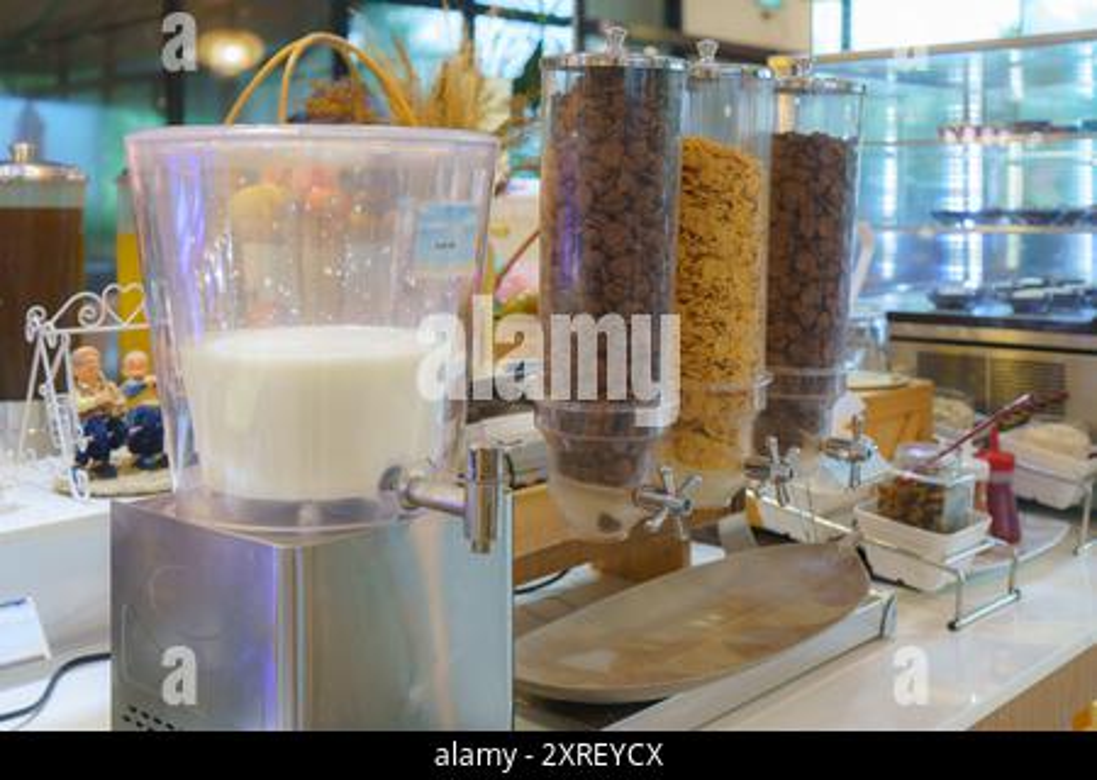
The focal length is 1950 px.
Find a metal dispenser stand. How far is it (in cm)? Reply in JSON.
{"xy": [318, 613], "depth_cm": 128.0}
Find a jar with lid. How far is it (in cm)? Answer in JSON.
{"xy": [605, 279], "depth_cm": 148.8}
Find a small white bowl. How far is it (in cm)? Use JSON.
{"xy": [917, 547], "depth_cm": 192.4}
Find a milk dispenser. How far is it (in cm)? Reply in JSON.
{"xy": [313, 439], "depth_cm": 128.9}
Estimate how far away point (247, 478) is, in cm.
130.6
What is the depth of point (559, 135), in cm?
150.3
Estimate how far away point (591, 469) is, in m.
1.510
